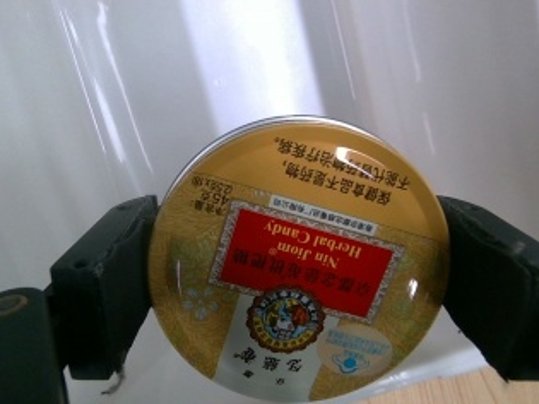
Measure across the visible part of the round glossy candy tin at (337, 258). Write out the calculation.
Actual size ≈ 6.8 cm
Edge pixels: (149, 258), (447, 258)
Size in pixels = 447 - 149 = 298 px
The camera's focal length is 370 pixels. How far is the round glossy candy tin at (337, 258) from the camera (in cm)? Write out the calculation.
Distance from the camera = focal length × actual size / size in pixels = 370 × 6.8 / 298 = 8.4 cm
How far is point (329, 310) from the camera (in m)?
0.09
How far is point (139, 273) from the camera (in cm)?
8.2
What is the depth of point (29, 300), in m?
0.06
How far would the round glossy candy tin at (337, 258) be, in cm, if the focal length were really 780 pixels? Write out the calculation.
Distance from the camera = focal length × actual size / size in pixels = 780 × 6.8 / 298 = 17.8 cm
